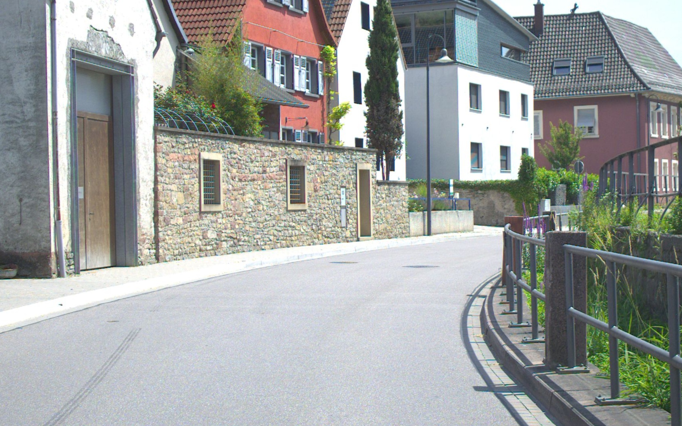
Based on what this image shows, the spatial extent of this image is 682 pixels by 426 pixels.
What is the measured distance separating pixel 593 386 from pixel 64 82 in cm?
1611

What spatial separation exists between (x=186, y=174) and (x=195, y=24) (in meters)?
11.5

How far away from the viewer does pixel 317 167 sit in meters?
38.9

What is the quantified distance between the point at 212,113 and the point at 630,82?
49356mm

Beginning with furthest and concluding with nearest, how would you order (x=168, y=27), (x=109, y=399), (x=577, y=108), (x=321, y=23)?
(x=577, y=108)
(x=321, y=23)
(x=168, y=27)
(x=109, y=399)

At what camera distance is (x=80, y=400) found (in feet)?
34.3

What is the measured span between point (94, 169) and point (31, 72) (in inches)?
124

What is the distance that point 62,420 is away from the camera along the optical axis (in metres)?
9.57

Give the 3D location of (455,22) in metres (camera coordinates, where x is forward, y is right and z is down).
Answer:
(71.63, 5.97, -9.87)

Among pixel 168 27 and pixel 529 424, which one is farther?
pixel 168 27

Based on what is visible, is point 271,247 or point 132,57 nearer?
point 132,57

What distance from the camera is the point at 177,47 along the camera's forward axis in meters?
36.7

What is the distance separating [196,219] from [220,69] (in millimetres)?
6026

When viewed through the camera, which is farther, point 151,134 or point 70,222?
point 151,134

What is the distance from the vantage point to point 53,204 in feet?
79.9

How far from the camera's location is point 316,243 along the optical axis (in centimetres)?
3876

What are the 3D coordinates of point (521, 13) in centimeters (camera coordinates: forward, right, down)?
(7096, 931, -1026)

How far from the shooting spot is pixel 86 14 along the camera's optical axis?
2569 cm

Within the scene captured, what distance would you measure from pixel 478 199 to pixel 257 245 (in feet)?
91.9

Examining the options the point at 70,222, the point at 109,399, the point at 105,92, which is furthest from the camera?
the point at 105,92

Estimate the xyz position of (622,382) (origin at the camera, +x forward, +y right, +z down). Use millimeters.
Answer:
(10311, 2116, 1266)

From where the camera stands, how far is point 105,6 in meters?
26.7

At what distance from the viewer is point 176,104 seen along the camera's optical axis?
3389cm
